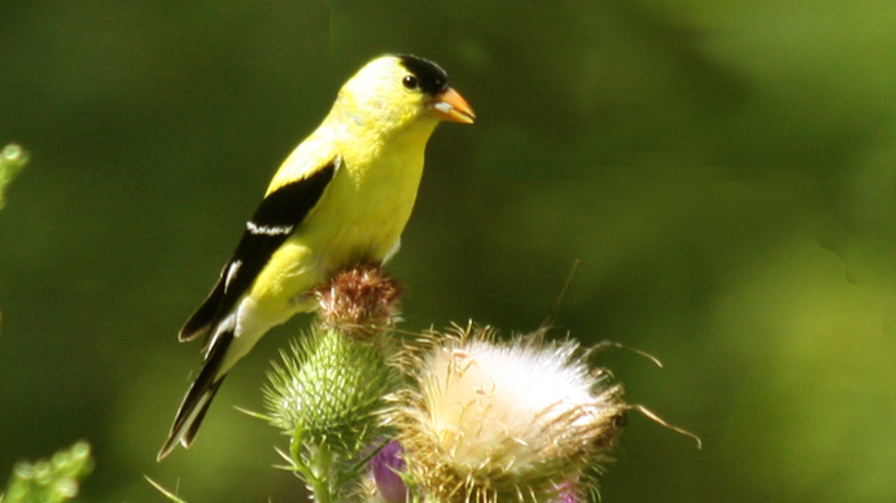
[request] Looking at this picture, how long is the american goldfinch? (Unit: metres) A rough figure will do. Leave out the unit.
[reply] 0.13
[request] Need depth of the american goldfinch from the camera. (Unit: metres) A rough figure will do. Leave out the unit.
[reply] 0.57
